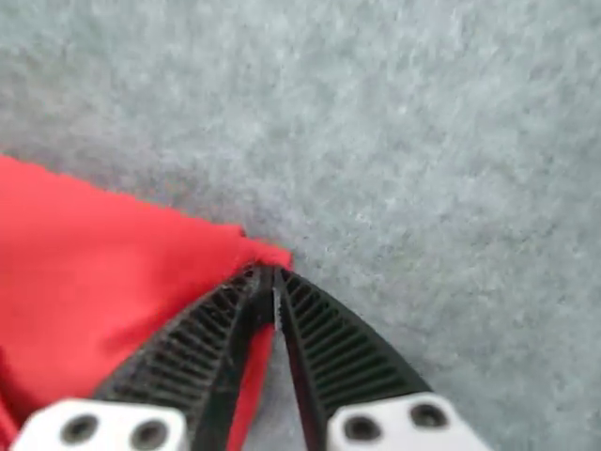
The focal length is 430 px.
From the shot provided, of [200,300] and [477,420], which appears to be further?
[477,420]

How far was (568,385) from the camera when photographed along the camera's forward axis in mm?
133

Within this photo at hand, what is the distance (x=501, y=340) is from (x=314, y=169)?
77 millimetres

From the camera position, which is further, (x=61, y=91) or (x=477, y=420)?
(x=477, y=420)

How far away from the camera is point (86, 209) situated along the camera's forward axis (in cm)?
11.7

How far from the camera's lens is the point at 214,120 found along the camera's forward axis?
0.380 feet

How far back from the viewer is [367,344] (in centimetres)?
9.6

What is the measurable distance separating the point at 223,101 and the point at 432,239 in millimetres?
70

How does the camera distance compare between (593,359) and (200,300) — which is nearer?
(200,300)

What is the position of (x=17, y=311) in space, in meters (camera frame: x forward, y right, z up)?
(0.122, -0.079, -0.026)

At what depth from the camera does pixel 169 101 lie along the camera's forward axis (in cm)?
11.5

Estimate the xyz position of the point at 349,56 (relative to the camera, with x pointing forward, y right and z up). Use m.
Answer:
(0.114, 0.015, 0.044)

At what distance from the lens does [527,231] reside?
0.124 meters

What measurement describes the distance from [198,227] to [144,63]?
4.6cm

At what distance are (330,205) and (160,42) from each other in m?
0.062

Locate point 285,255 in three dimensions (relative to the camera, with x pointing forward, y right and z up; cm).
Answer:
(12.2, -0.3, -1.0)

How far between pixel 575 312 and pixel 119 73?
14.7cm

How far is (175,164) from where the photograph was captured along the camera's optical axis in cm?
11.8

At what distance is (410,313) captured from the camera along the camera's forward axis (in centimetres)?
12.7

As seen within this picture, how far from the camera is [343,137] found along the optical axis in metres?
0.118
